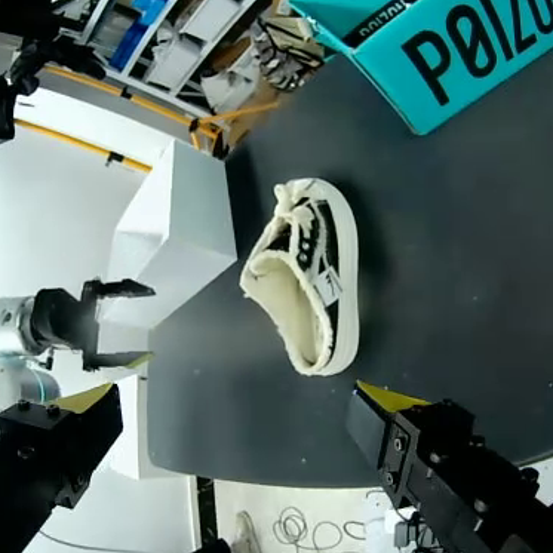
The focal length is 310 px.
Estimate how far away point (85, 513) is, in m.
1.10
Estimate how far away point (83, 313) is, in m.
0.40
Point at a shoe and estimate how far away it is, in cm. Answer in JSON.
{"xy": [307, 270], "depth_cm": 31.7}
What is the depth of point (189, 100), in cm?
234.4
